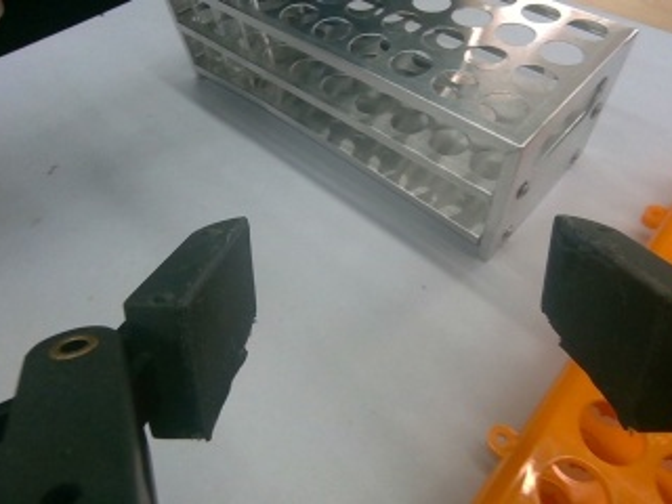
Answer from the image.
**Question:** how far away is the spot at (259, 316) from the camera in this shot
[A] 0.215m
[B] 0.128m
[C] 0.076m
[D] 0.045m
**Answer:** [A]

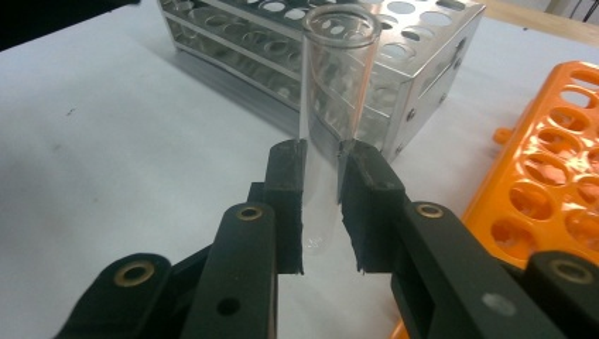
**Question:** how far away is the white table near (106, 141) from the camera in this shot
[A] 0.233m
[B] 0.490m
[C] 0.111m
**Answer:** [A]

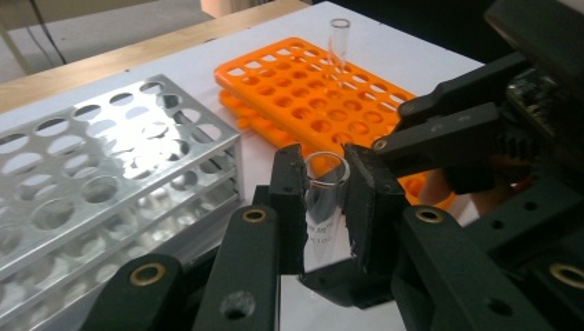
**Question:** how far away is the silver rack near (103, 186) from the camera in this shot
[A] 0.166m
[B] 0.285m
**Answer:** [A]

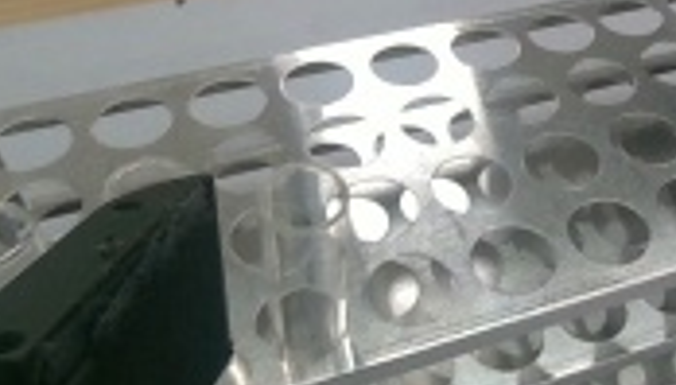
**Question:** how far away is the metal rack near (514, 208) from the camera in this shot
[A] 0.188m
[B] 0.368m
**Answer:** [A]

